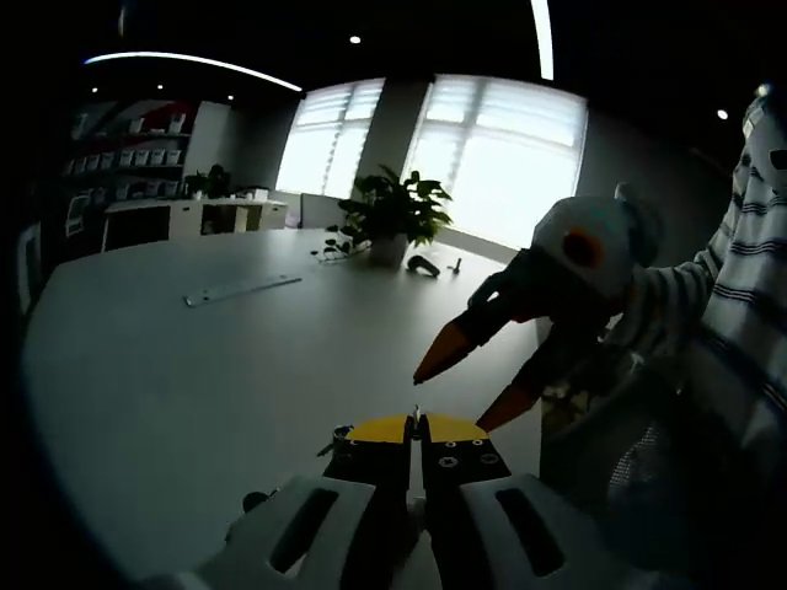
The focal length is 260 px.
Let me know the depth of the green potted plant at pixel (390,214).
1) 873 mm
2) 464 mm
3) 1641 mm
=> 1
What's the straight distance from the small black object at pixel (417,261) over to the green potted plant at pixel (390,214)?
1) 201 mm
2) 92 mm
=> 1
